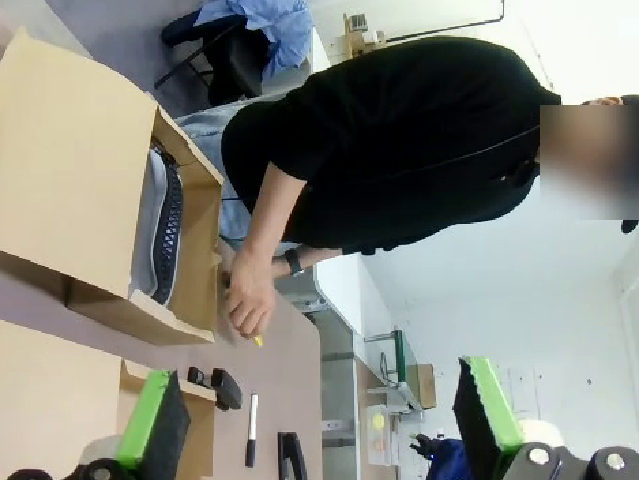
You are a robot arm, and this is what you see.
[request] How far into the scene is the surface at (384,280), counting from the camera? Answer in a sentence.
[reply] That's 4.08 m.
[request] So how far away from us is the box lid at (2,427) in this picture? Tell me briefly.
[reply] Looks like 0.29 m.
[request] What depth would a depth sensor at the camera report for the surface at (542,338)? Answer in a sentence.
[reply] That's 3.59 m.
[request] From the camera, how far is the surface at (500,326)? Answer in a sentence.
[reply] It's 3.77 m away.
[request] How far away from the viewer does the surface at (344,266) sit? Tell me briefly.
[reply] Roughly 1.80 m.
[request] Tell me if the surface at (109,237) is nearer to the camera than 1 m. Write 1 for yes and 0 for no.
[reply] 1
